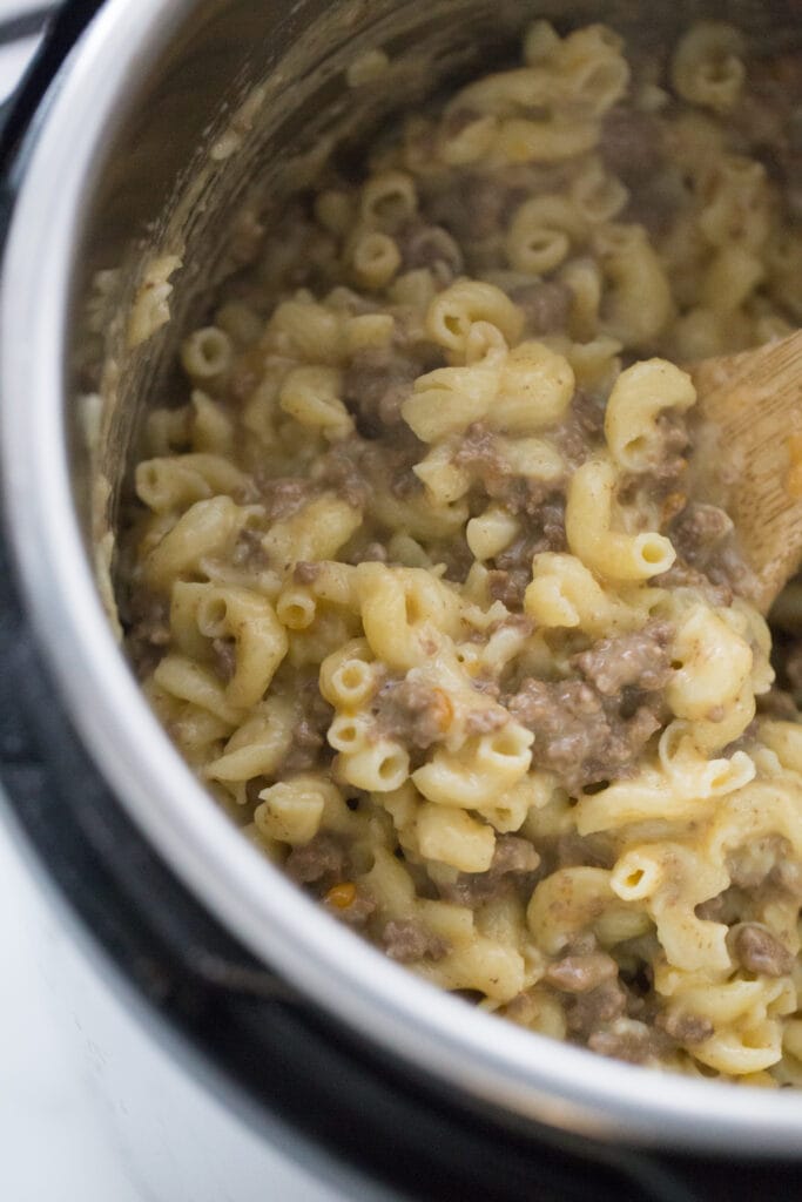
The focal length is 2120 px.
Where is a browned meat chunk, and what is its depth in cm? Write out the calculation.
Location: (580, 731)
Endpoints: (506, 702), (640, 753)
Size in the image = sqrt((640 - 506)^2 + (753 - 702)^2) = 143 px
Physical size ≈ 2.7 cm
Depth = focal length * physical size / size in the image = 2120 * 2.7 / 143 = 40.0 cm
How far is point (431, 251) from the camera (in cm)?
45.9
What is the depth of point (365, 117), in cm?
45.4
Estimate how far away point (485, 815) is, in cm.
39.3
